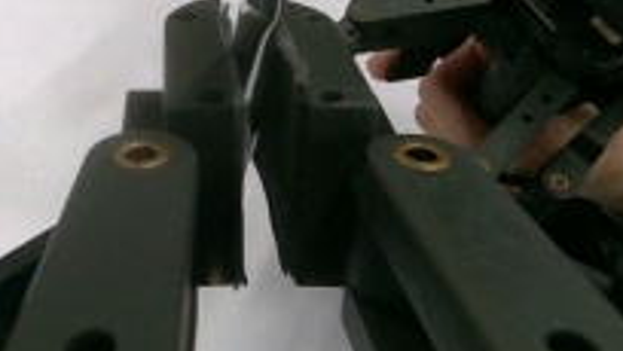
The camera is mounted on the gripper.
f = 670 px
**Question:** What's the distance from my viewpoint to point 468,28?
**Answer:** The depth is 0.233 meters.

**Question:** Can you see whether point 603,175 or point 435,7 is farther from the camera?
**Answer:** Looks like point 603,175.

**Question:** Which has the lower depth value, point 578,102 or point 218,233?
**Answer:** The closer one is point 218,233.

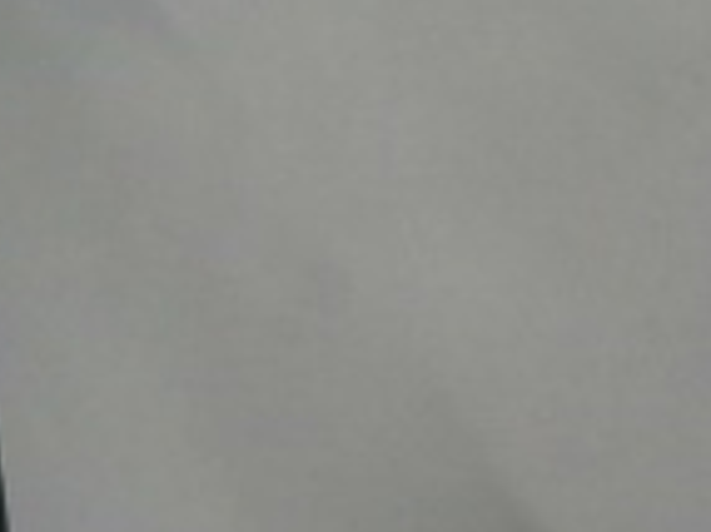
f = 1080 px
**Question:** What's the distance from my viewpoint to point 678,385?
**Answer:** The depth is 0.178 meters.

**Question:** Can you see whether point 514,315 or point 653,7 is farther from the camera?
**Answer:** Looks like point 653,7.

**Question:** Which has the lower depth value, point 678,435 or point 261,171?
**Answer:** The closer one is point 678,435.

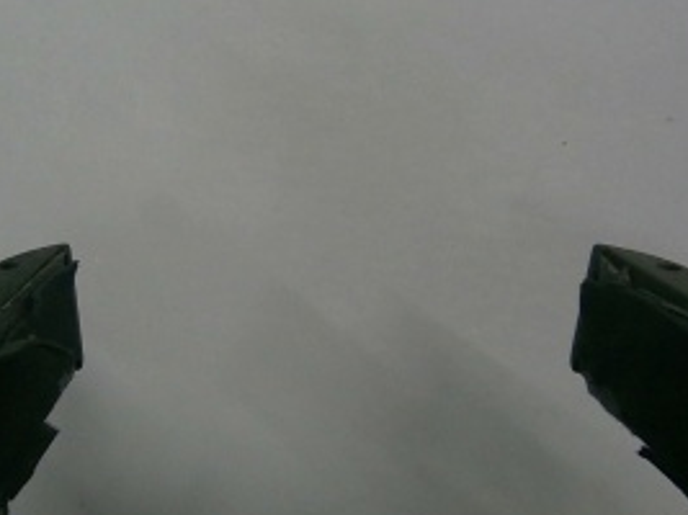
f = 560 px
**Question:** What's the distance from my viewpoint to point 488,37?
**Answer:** The depth is 0.165 meters.

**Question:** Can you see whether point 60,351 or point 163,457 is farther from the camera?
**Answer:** Looks like point 163,457.

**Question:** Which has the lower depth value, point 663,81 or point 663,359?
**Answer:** The closer one is point 663,359.

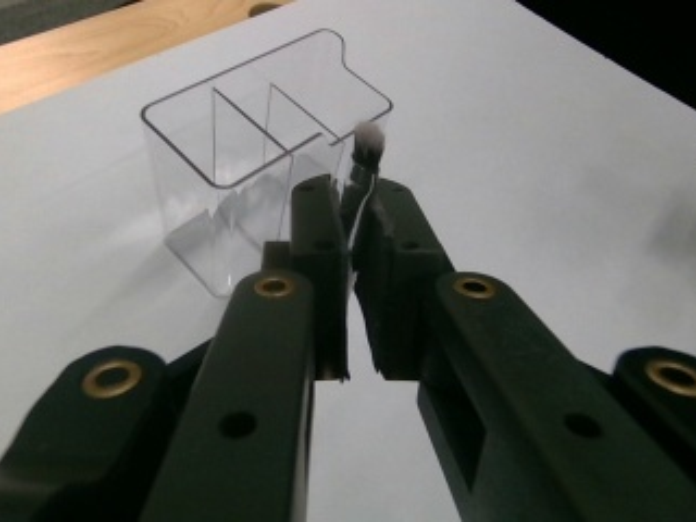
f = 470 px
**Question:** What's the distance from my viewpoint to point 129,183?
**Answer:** The depth is 0.308 meters.

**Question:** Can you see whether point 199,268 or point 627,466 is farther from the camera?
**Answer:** Looks like point 199,268.

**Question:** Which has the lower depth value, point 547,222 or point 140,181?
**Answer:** The closer one is point 140,181.

